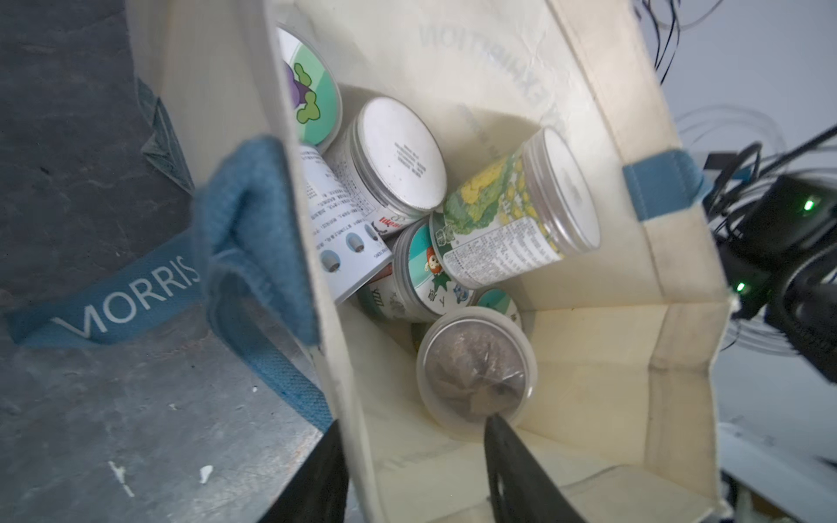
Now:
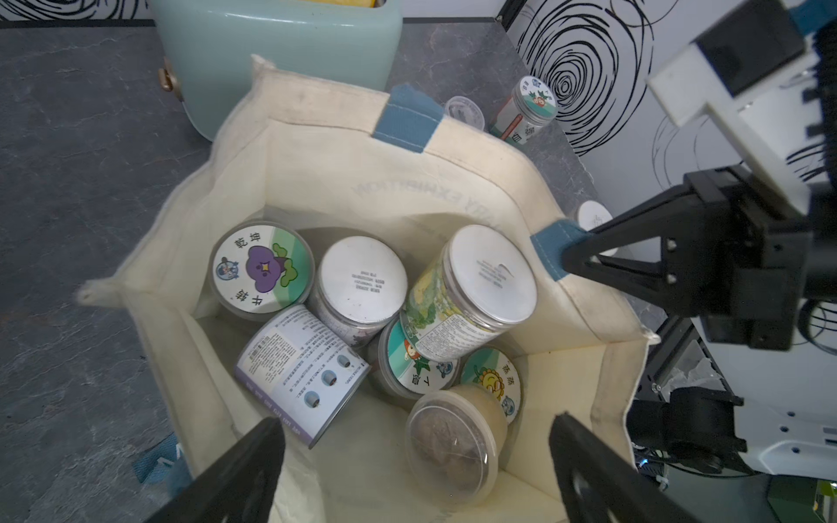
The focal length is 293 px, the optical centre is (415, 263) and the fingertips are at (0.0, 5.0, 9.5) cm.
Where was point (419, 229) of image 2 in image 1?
[472, 131]
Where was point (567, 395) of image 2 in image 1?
[603, 348]
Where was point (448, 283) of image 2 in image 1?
[533, 175]
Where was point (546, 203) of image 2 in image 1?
[659, 129]
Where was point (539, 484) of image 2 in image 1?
[556, 434]
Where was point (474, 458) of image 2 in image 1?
[514, 387]
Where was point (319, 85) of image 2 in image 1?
out of view
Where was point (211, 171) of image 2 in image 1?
out of view
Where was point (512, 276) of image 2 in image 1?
[583, 203]
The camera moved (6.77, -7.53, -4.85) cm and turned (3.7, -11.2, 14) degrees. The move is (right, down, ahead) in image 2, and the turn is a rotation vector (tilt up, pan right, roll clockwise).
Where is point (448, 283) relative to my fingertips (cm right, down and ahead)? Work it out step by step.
Same point in image 1: (533, 175)
Lens distortion: small
With the camera's turn undone = (533, 175) rotated by (-3.7, 11.2, -14) degrees = (576, 153)
Disparity in y = 153 - 283 = -130 px
Pixels from centre = 153 - 263 = -110 px
Depth = (focal length × move down - pixels from centre × move ahead) / disparity = (293 × (-7.53) - (-110) × (-4.85)) / (-130) = (-2206.29 - 533.5) / (-130) = -2739.79 / (-130) = 21.1 cm
Right of the camera ≈ 2.3 cm
Down from the camera ≈ 1.3 cm
Offset = (right, down, depth) - fingertips = (2.3, 1.3, 21.1) - (0.0, 5.0, 9.5) = (2.3, -3.7, 11.6) cm
Would closing now pinch that exact spot? no
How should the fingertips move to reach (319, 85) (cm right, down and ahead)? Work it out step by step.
Same point in image 1: out of view, so can't triangulate
Estimated depth ≈ 16.9 cm
Right of the camera ≈ -5.6 cm
Down from the camera ≈ -9.7 cm
Offset = (right, down, depth) - fingertips = (-5.6, -9.7, 16.9) - (0.0, 5.0, 9.5) = (-5.6, -14.7, 7.4) cm
Would closing now pinch that exact spot? no
